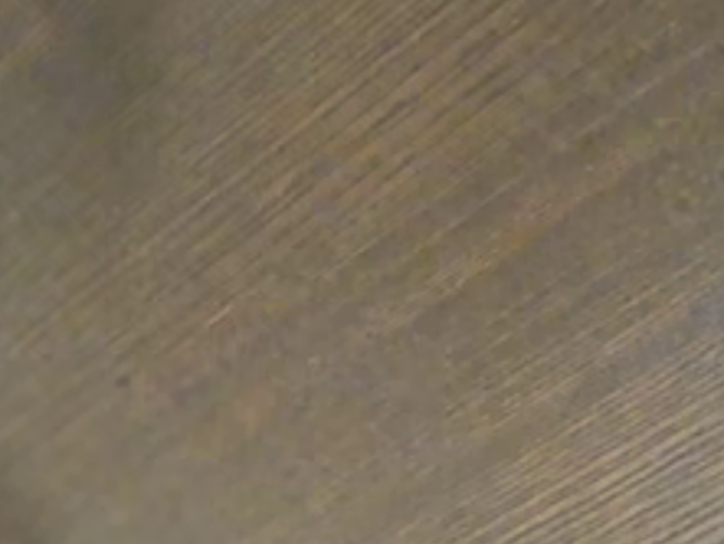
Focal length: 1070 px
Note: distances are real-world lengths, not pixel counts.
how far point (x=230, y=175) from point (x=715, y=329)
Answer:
It's about 14.7 cm.
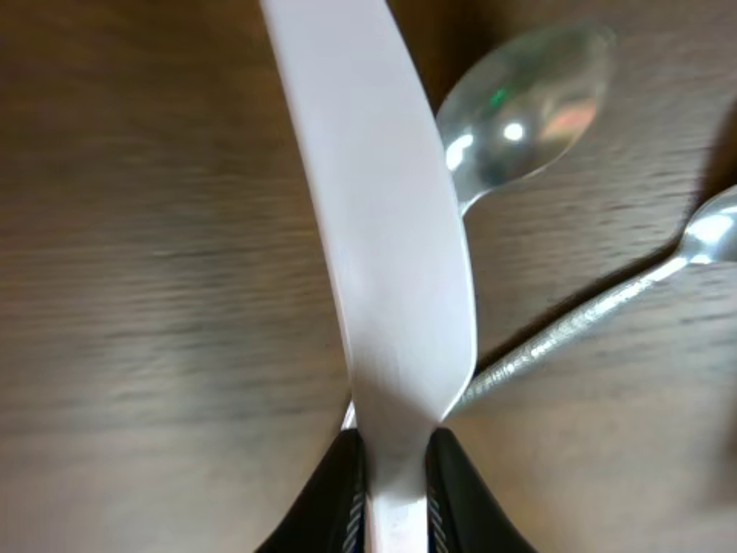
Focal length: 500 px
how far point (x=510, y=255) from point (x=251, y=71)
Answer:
It's about 6.9 cm.
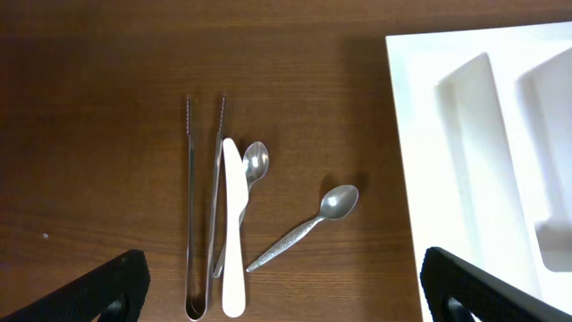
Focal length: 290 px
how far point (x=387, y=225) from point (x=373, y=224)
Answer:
It's about 1.4 cm.
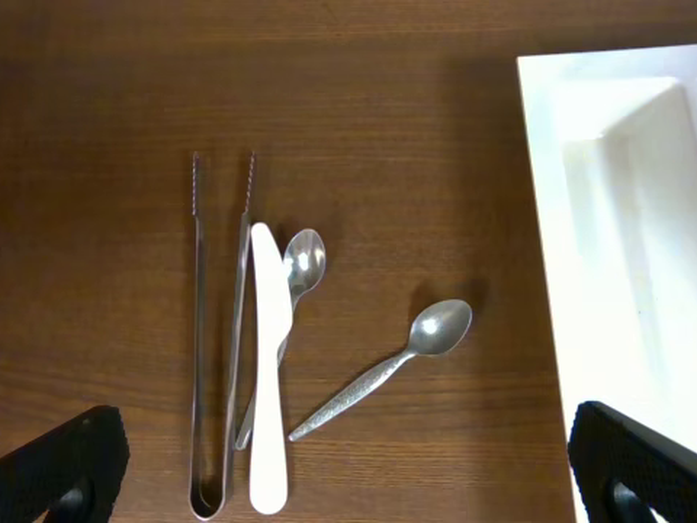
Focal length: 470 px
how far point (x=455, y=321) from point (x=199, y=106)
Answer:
It's about 23.7 cm.
